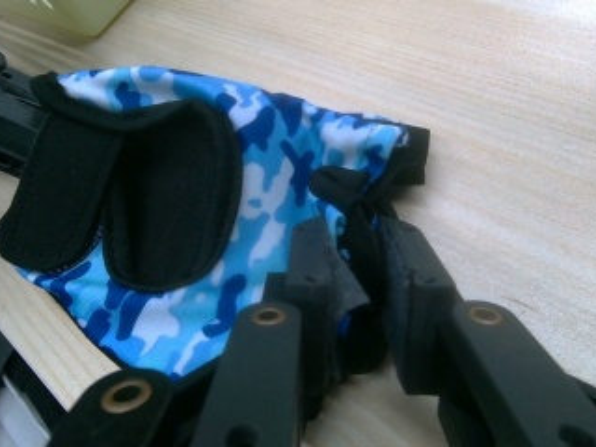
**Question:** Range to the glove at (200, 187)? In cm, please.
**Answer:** approx. 9.6 centimeters

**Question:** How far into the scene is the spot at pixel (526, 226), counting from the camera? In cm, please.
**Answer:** approx. 10.7 centimeters

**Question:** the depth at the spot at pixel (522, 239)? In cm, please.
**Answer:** approx. 10.6 centimeters

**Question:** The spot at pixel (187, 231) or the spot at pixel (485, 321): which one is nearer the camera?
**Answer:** the spot at pixel (485, 321)

